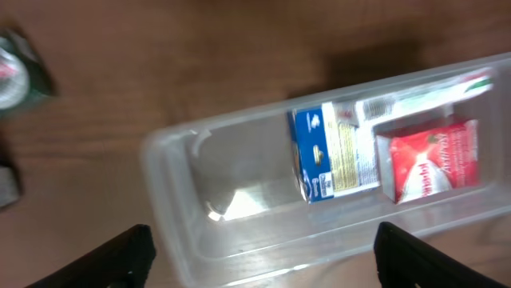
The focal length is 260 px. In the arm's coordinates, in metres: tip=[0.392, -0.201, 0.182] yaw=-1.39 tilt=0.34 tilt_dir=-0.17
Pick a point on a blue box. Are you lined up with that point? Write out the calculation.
Blue box: at (319, 156)
Going straight down, the gripper lands at: (235, 150)
Offset right in the image ≈ 0.084 m
Offset up in the image ≈ -0.001 m
Image right, in the arm's axes = (cos(yaw), sin(yaw)) = (cos(-1.39), sin(-1.39)) = (0.180, -0.984)
Image up, in the arm's axes = (-sin(yaw), cos(yaw)) = (0.984, 0.180)
Move = offset right · image right + offset up · image up = 0.084 · (0.180, -0.984) + (-0.001) · (0.984, 0.180) = (0.014, -0.083) m
Target = tip + move = (0.392, -0.201) + (0.014, -0.083) = (0.406, -0.284) m
Distance to move = √(0.014² + (-0.083)²) = 0.084 m
Lined up (within 0.02 m)? 0.084 ≥ 0.02, so no
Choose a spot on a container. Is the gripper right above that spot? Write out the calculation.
Container: at (172, 171)
Going straight down, the gripper lands at: (235, 150)
Offset right in the image ≈ -0.069 m
Offset up in the image ≈ -0.023 m
Image right, in the arm's axes = (cos(yaw), sin(yaw)) = (cos(-1.39), sin(-1.39)) = (0.180, -0.984)
Image up, in the arm's axes = (-sin(yaw), cos(yaw)) = (0.984, 0.180)
Move = offset right · image right + offset up · image up = -0.069 · (0.180, -0.984) + (-0.023) · (0.984, 0.180) = (-0.035, 0.064) m
Target = tip + move = (0.392, -0.201) + (-0.035, 0.064) = (0.357, -0.137) m
Distance to move = √((-0.035)² + 0.064²) = 0.073 m
Lined up (within 0.02 m)? 0.073 ≥ 0.02, so no
